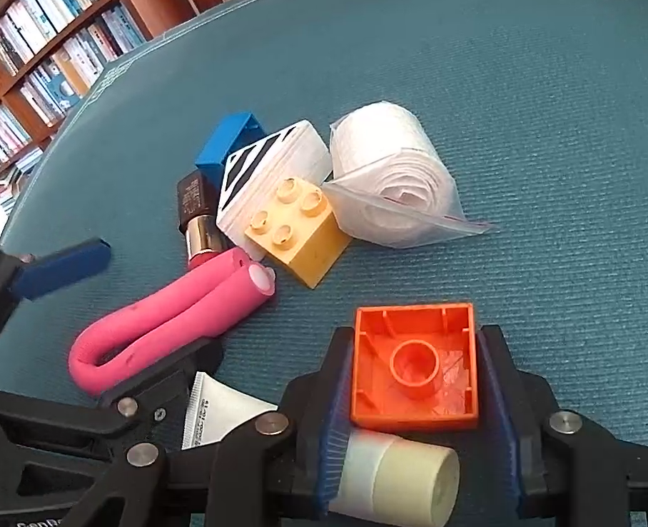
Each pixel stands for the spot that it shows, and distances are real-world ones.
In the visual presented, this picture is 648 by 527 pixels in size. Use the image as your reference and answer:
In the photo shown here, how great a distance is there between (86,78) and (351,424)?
1.528 metres

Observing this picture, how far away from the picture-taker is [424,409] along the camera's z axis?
10.3 cm

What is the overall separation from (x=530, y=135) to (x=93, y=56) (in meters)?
1.436

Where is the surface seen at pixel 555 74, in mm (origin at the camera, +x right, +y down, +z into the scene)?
(103, -86, 166)

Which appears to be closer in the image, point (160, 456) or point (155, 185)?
point (160, 456)

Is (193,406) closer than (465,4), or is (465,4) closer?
(193,406)

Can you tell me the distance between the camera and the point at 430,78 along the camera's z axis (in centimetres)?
20.2

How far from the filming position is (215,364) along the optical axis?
16.5 centimetres

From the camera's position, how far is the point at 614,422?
92 millimetres

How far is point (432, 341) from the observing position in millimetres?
112

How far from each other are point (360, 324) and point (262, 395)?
0.058 metres

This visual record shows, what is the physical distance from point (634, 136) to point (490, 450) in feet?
0.412

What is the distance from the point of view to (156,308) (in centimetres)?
17.9

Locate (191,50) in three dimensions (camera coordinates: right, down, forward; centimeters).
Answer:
(-14.9, -21.7, 41.0)

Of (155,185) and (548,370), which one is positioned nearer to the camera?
(548,370)

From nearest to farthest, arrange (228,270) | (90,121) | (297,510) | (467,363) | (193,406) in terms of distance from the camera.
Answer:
1. (297,510)
2. (467,363)
3. (193,406)
4. (228,270)
5. (90,121)

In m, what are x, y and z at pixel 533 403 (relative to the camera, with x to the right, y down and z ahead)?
(0.041, 0.030, 0.079)

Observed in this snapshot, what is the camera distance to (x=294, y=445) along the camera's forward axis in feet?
0.261

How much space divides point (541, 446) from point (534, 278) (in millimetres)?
69

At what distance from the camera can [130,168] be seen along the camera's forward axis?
309mm

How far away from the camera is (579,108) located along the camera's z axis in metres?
0.149

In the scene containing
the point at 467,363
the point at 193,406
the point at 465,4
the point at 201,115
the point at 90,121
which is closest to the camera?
the point at 467,363

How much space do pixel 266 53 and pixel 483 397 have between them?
11.78 inches
